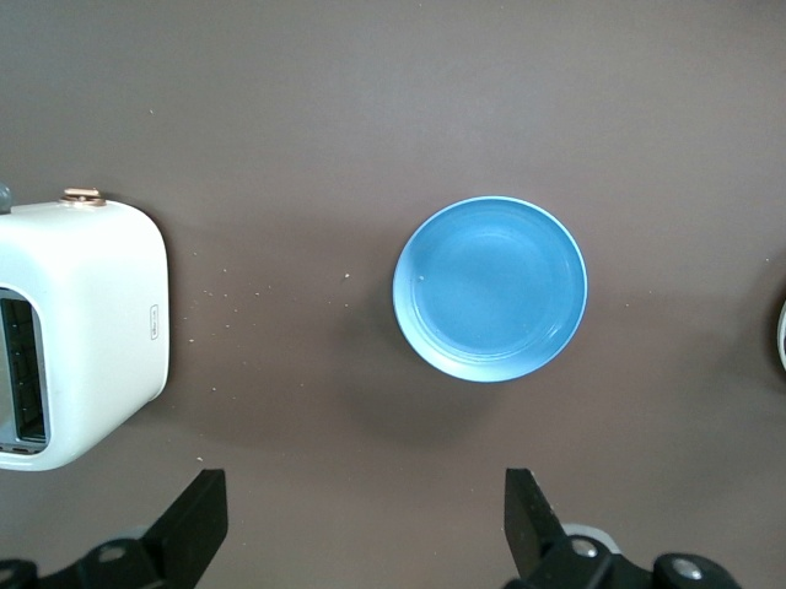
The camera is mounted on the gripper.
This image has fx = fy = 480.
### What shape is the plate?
The plate is round.

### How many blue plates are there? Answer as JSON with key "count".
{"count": 1}

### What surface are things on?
A plain grayish-brown surface

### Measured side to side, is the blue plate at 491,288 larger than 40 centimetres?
no

